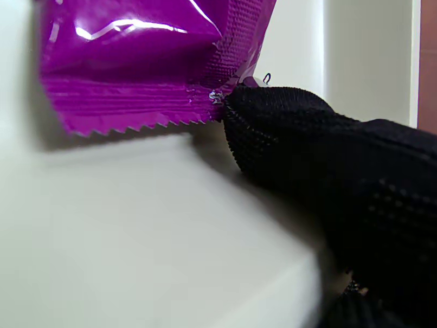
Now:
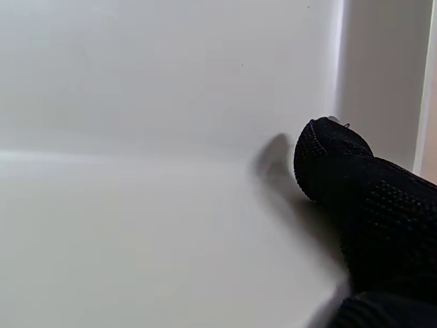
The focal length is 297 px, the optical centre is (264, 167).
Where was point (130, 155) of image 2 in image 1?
out of view
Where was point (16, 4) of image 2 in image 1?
out of view
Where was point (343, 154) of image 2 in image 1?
on the gripper
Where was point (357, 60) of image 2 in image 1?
out of view
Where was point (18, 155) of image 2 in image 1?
out of view
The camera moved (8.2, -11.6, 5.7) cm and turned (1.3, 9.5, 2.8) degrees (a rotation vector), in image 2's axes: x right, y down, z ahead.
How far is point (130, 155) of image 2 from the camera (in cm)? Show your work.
Same point in image 1: out of view, so can't triangulate
Depth ≈ 9.8 cm
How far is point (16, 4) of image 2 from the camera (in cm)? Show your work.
Same point in image 1: out of view, so can't triangulate
Depth ≈ 8.0 cm
